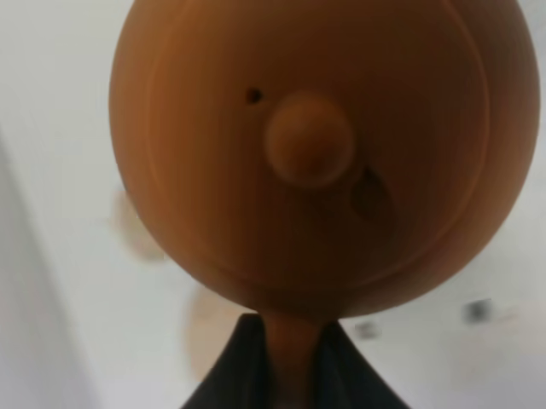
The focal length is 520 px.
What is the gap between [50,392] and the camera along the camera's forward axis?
51.6 centimetres

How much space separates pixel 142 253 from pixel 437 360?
221mm

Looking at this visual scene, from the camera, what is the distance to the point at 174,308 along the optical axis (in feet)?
1.25

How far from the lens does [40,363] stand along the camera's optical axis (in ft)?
1.68

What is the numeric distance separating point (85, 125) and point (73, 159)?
34mm

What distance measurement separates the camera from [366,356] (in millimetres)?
295

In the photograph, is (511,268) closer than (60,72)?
Yes

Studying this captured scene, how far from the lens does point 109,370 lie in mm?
447

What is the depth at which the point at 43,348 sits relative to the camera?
50.3 cm

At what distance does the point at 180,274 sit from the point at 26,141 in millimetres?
188

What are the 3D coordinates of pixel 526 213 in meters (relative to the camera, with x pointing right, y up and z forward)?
(0.109, -0.003, 0.228)

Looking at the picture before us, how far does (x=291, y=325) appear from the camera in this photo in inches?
3.95

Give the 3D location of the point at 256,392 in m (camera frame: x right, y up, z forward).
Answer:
(-0.004, -0.033, 0.093)

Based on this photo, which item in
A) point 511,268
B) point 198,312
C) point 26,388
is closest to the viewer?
point 511,268

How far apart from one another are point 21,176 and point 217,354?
9.44 inches

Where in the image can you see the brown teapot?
[316, 153]

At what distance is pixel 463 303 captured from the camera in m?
0.26

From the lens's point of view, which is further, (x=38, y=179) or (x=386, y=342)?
(x=38, y=179)
